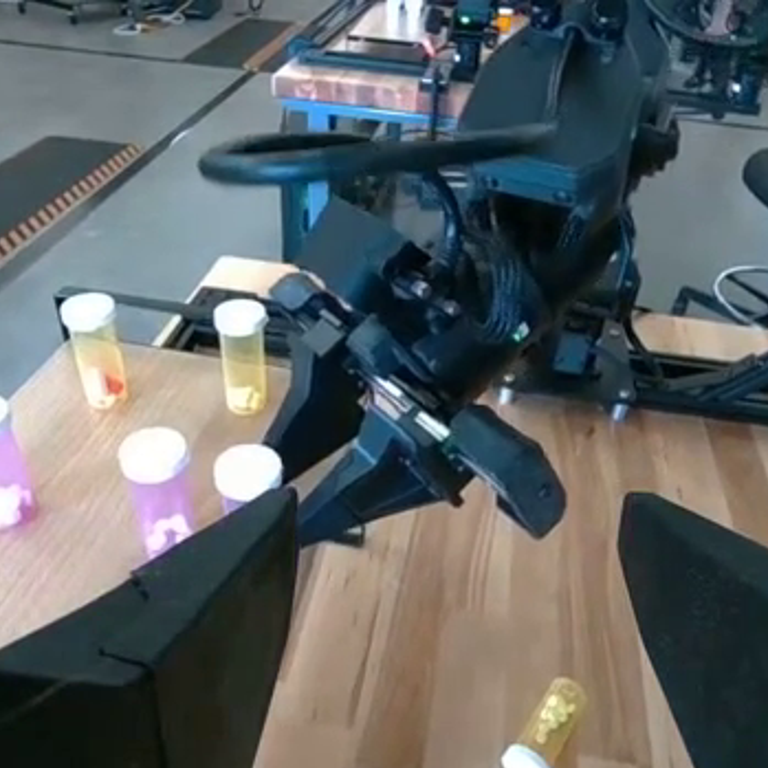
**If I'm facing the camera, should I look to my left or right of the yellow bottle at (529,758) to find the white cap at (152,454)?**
right

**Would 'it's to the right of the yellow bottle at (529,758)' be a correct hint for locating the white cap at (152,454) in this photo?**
no

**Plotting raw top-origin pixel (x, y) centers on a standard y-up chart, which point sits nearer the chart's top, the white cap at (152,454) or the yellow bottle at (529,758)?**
the yellow bottle

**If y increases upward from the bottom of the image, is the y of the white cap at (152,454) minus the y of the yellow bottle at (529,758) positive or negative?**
positive

